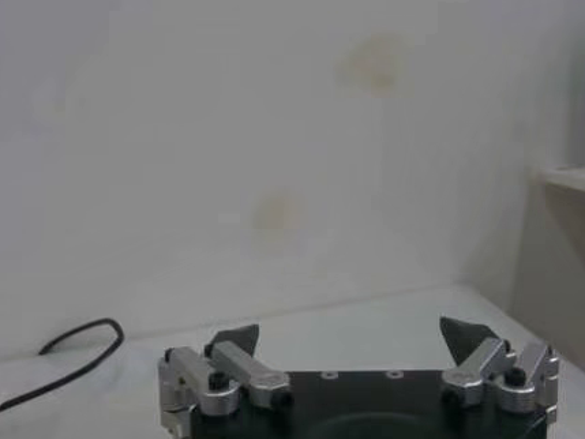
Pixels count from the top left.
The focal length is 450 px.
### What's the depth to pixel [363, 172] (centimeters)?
Depth: 60.1 cm.

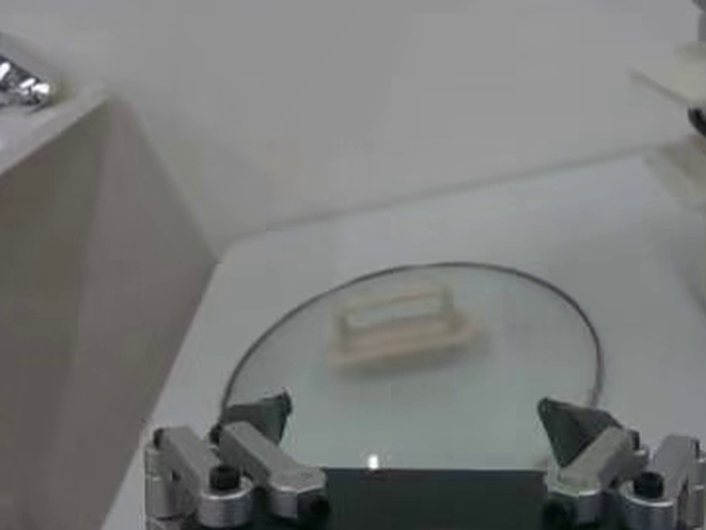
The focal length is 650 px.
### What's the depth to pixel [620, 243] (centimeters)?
Depth: 55.6 cm.

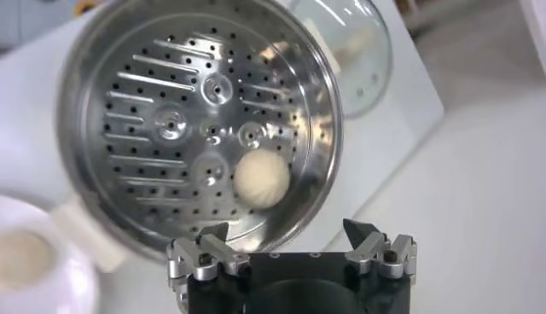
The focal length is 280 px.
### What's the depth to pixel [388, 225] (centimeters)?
Depth: 56.0 cm.

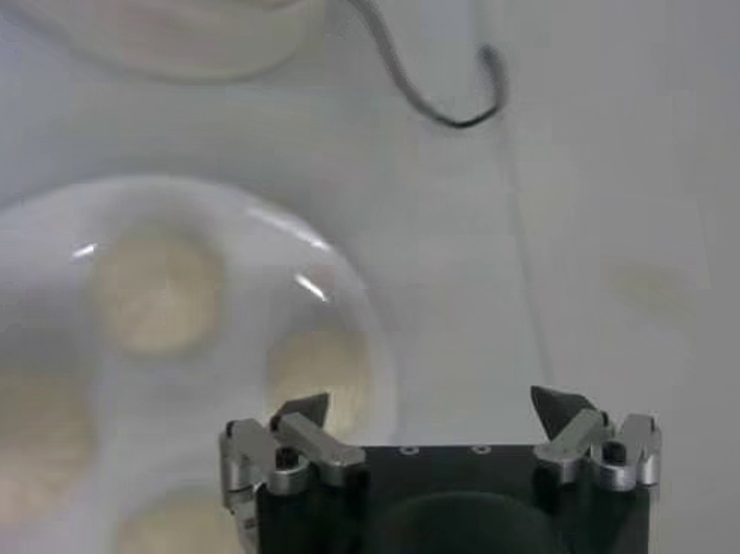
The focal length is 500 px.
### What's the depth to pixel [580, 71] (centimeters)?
Depth: 47.0 cm.

